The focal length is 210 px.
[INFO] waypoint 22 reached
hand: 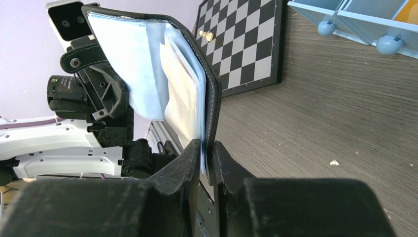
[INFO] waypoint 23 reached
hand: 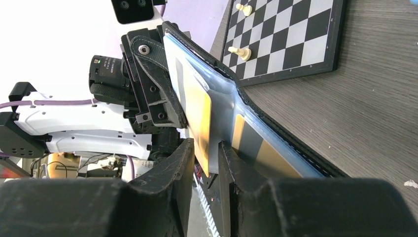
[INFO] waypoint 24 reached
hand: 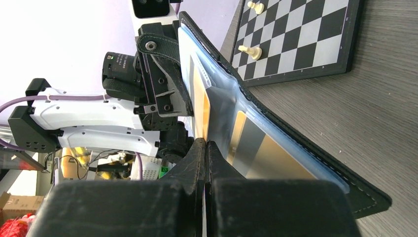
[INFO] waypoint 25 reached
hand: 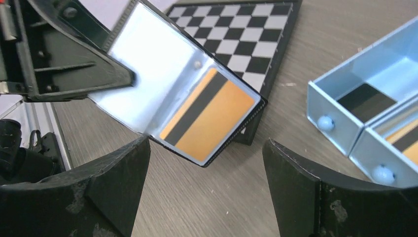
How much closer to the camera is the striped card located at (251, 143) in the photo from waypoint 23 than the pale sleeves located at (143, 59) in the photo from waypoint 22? 5.9 centimeters
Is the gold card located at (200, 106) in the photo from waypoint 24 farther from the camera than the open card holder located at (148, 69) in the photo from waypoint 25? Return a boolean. false
